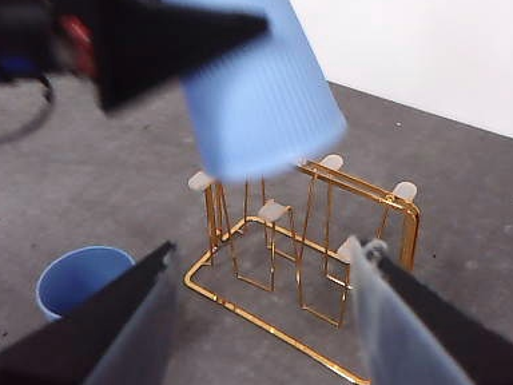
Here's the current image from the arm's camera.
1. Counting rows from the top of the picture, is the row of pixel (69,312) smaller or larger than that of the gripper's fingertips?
Larger.
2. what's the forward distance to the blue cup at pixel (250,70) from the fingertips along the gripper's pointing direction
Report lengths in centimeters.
18.5 centimeters.
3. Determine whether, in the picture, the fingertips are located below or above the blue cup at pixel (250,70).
Below.
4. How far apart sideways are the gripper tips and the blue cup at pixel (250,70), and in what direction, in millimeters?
Left 12 millimeters.
